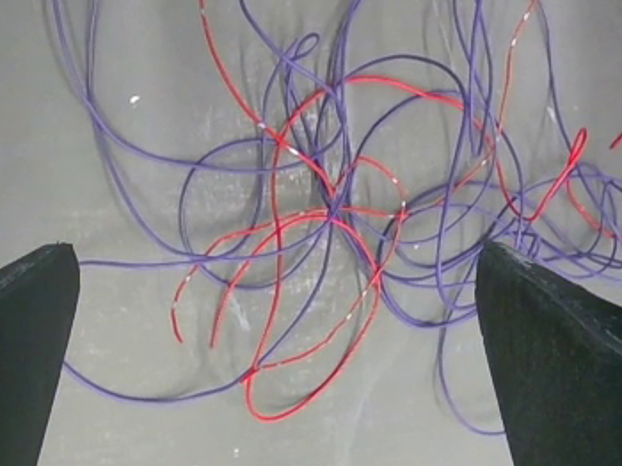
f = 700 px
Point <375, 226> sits 370 millimetres from the camera.
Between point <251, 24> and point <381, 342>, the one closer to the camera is point <251, 24>.
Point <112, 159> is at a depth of 310 millimetres.
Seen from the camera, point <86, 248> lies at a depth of 313 millimetres.
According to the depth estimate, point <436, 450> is 413 millimetres from the camera.
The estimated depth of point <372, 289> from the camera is 376 millimetres.
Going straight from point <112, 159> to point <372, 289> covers 153 millimetres.
